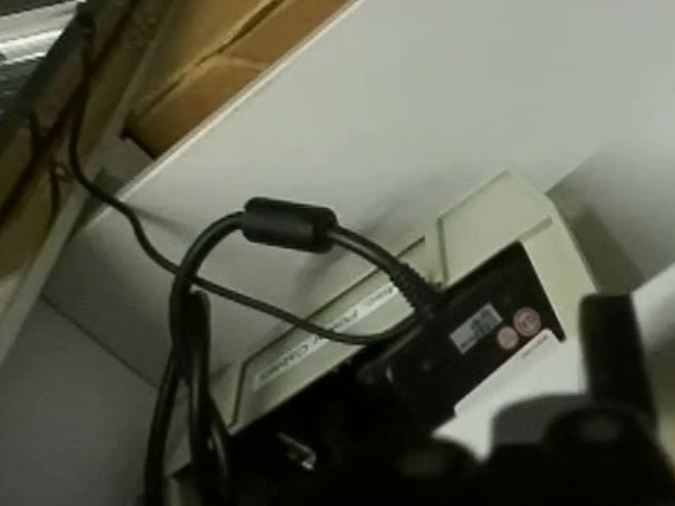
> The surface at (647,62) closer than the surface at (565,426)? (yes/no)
No.
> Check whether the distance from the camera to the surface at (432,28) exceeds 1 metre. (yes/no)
No.
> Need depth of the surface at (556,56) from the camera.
Approx. 0.485 metres.
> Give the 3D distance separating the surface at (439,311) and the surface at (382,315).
Approx. 0.033 metres.
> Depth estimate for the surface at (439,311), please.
Approx. 0.430 metres.
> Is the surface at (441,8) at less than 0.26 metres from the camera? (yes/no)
No.
